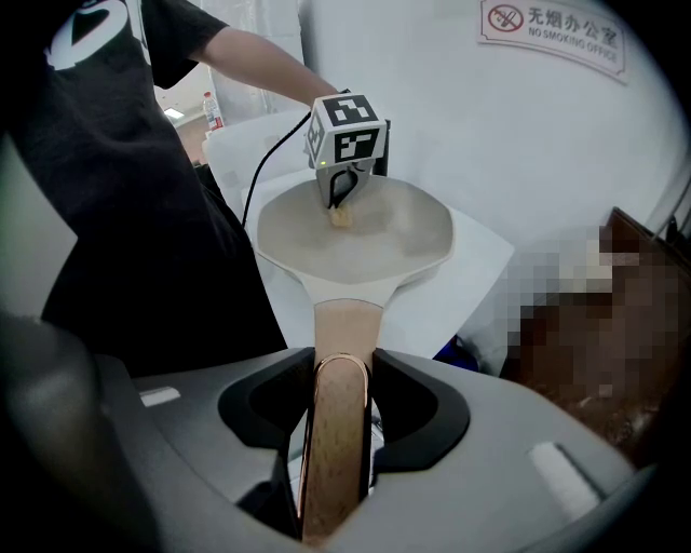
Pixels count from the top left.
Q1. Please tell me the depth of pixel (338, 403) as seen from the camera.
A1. about 0.077 m

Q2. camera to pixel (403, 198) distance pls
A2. about 0.304 m

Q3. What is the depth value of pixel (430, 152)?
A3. about 0.319 m

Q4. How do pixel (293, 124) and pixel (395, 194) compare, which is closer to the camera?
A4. pixel (395, 194)

